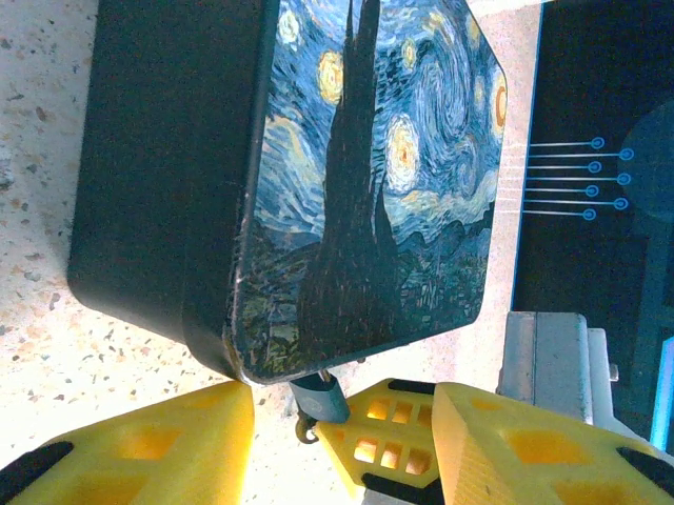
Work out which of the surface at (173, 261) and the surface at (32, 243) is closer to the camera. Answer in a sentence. That's the surface at (173, 261).
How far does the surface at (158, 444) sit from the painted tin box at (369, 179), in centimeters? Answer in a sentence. The distance is about 7.6 centimeters.
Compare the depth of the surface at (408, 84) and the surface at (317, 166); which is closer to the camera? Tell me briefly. the surface at (317, 166)
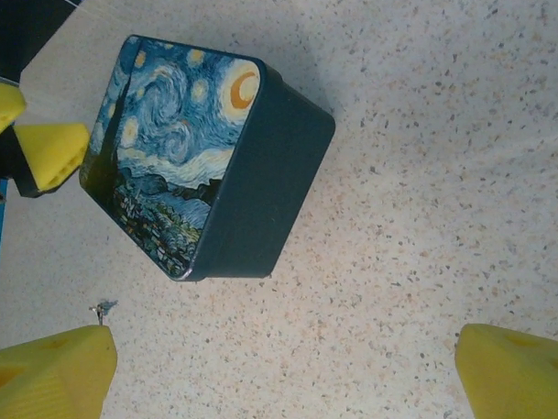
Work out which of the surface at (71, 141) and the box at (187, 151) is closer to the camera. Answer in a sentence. That's the box at (187, 151).
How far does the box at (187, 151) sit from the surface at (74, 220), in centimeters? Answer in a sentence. The distance is about 33.5 centimeters.
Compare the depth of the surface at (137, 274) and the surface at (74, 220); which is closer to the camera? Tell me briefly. the surface at (137, 274)
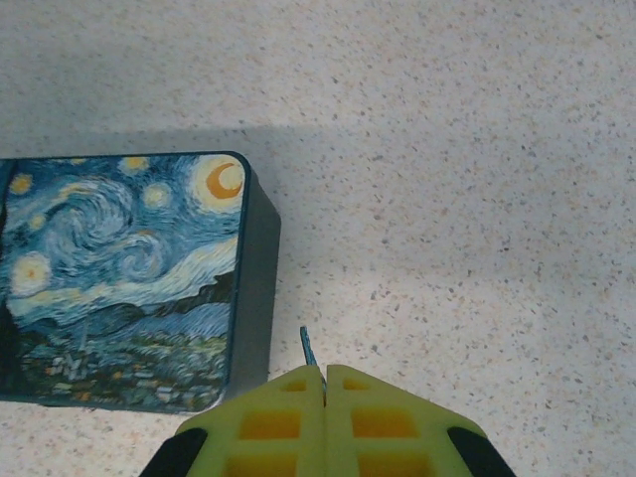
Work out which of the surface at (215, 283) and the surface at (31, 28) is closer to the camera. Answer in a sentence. That's the surface at (215, 283).
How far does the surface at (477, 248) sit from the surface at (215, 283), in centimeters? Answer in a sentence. The distance is about 16.1 centimeters.
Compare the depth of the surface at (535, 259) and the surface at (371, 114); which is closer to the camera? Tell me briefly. the surface at (535, 259)
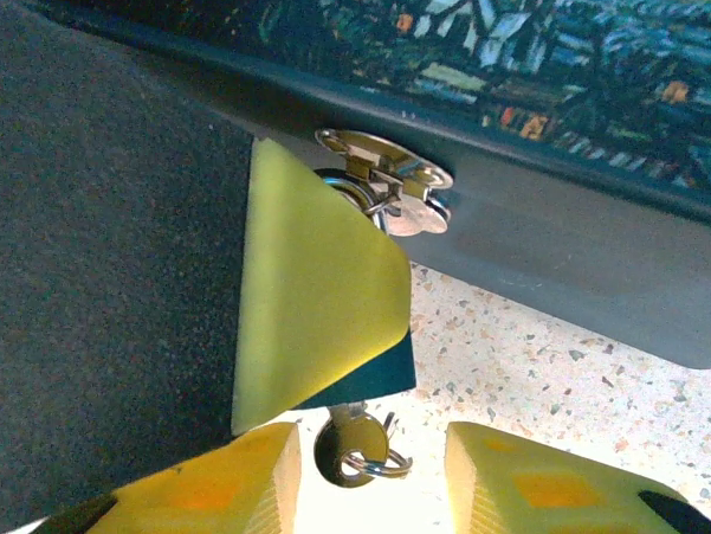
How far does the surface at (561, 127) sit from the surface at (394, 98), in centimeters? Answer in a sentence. The distance is about 2.4 centimeters.
